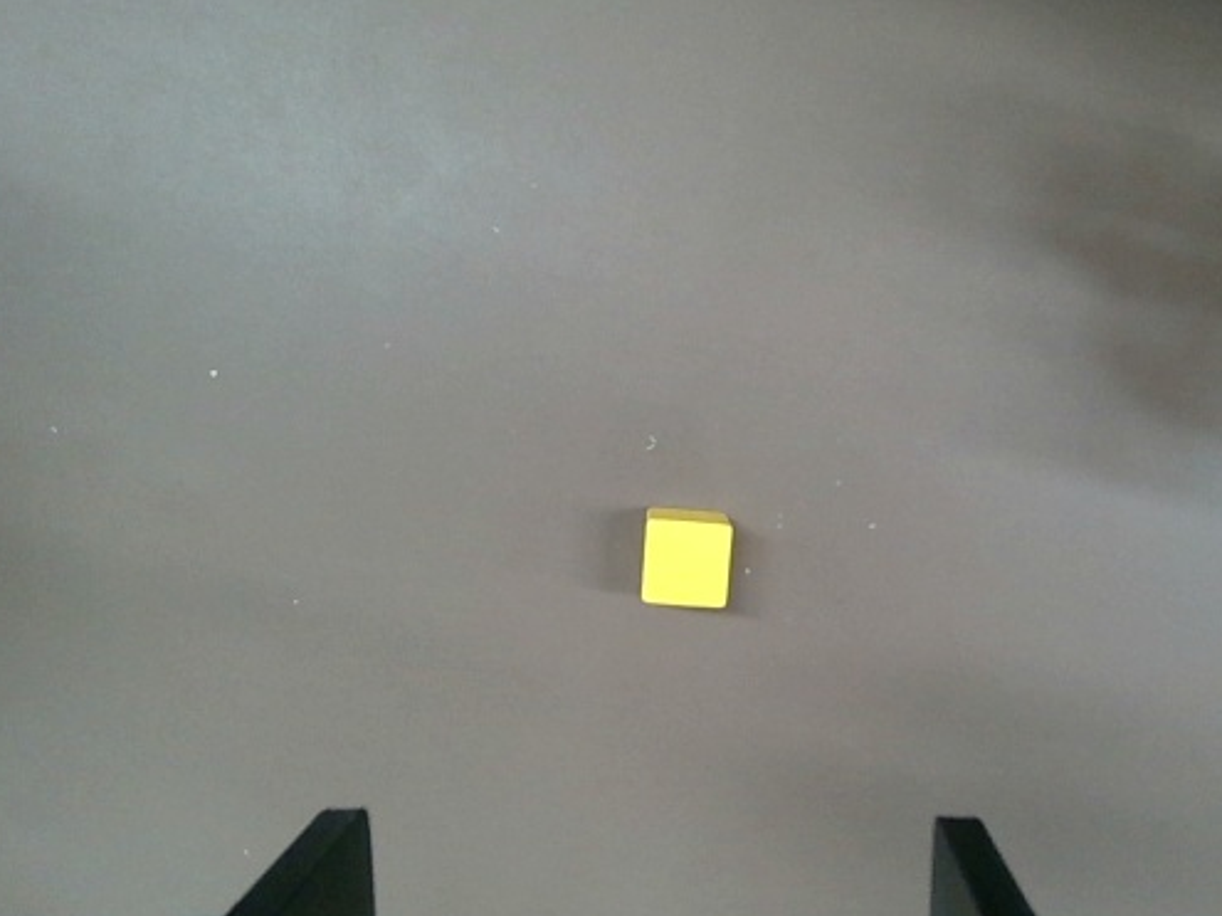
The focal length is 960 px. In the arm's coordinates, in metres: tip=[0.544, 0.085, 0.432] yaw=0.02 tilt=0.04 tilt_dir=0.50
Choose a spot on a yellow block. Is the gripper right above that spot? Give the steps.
Yellow block: at (687, 549)
Spot straight below the gripper: (676, 531)
Offset right in the image ≈ 0.007 m
Offset up in the image ≈ -0.011 m
Image right, in the arm's axes = (cos(yaw), sin(yaw)) = (cos(0.02), sin(0.02)) = (1.000, 0.020)
Image up, in the arm's axes = (-sin(yaw), cos(yaw)) = (-0.020, 1.000)
Move = offset right × image right + offset up × image up = 0.007 × (1.000, 0.020) + (-0.011) × (-0.020, 1.000) = (0.007, -0.011) m
Target = tip + move = (0.544, 0.085) + (0.007, -0.011) = (0.551, 0.074) m
Distance to move = √(0.007² + (-0.011)²) = 0.013 m
Lined up (within 0.02 m)? 0.013 < 0.02, so yes
